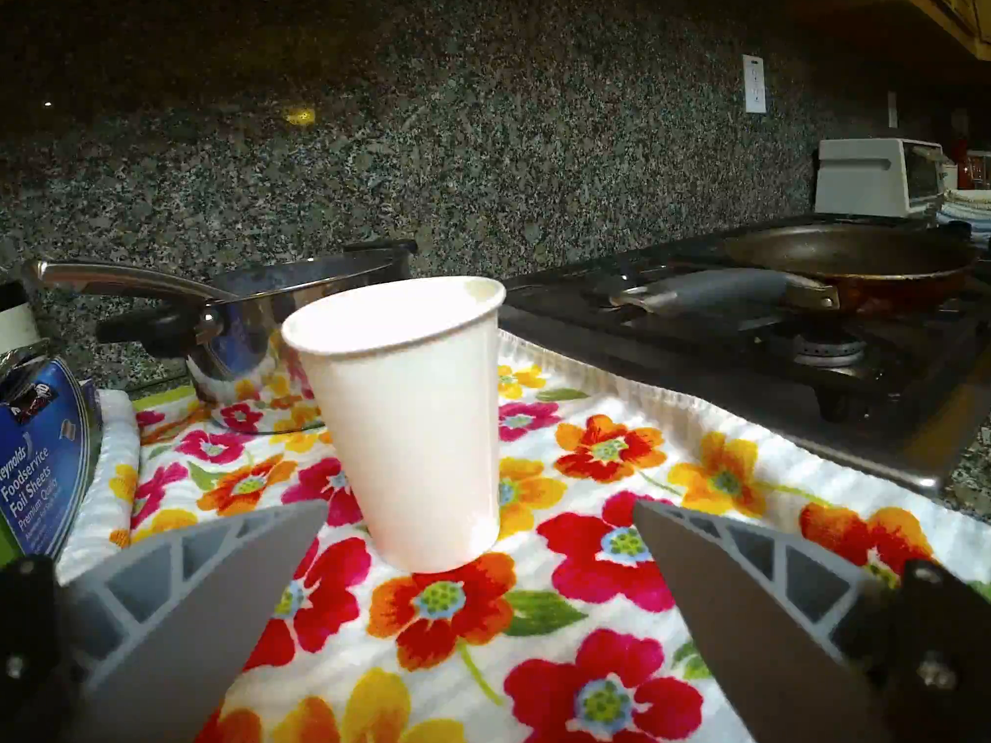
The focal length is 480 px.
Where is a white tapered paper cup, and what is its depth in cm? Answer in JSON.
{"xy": [405, 419], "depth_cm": 15.7}
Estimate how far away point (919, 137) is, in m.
1.321
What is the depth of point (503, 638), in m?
0.157
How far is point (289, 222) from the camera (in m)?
0.542
